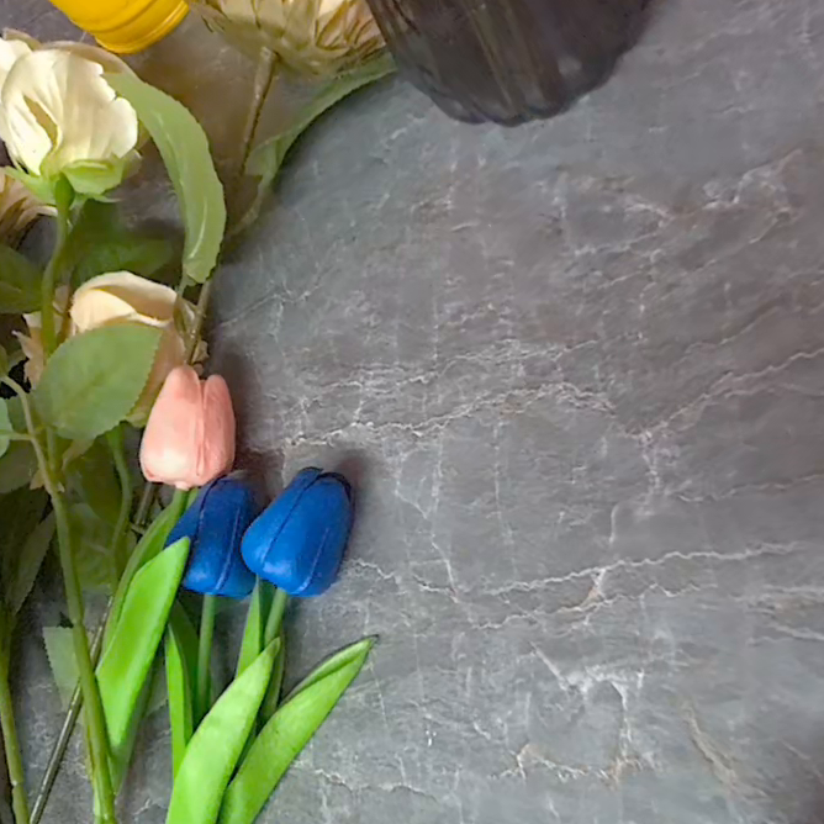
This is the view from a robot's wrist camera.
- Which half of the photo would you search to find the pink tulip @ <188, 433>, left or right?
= left
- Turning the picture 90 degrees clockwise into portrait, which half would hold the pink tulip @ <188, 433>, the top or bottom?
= top
